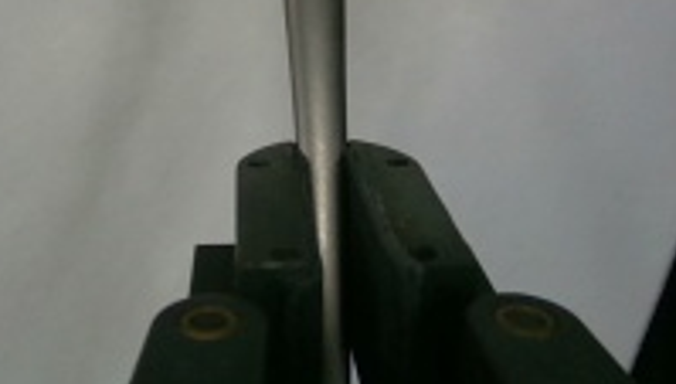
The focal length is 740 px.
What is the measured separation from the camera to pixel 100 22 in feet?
0.538

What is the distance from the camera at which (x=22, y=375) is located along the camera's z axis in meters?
0.155

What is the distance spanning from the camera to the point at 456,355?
0.075 metres

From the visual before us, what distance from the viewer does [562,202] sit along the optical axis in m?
0.177

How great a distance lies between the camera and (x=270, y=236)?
3.14 inches

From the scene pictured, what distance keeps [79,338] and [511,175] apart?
10.4 cm

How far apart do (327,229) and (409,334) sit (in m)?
0.021

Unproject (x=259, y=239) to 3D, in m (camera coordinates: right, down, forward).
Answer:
(-0.009, 0.005, 0.079)

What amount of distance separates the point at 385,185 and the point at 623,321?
0.365ft

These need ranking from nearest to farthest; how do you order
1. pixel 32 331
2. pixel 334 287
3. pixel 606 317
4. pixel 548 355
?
pixel 548 355, pixel 334 287, pixel 32 331, pixel 606 317

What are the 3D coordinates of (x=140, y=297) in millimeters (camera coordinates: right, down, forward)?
(-44, 23, 161)

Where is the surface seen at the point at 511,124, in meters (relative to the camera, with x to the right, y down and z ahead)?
(0.040, -0.016, 0.177)

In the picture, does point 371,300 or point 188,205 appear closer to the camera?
point 371,300

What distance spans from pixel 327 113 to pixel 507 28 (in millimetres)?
100

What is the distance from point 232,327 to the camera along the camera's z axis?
0.068 metres

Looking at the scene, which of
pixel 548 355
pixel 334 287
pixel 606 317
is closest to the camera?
pixel 548 355

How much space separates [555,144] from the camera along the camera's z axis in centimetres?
17.8

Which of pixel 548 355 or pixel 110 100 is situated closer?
pixel 548 355

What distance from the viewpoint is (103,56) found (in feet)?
0.536

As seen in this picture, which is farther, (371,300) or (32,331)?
(32,331)

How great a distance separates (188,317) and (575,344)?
3.5 centimetres

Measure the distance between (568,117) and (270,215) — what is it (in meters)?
0.116

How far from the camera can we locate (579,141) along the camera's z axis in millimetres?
179
